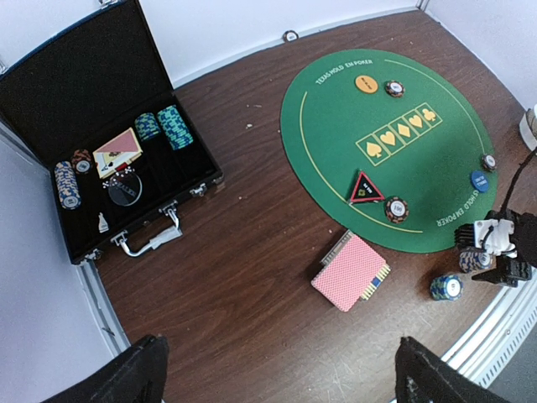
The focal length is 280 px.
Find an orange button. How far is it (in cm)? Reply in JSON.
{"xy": [366, 82], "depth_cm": 54.0}
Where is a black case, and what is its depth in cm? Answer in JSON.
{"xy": [101, 109], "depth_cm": 41.9}
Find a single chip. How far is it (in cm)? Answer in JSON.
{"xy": [396, 208], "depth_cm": 43.9}
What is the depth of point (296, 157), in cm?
47.6
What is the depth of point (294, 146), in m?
0.484
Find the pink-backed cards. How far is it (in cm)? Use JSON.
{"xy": [351, 271], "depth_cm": 38.1}
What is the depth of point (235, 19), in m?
0.496
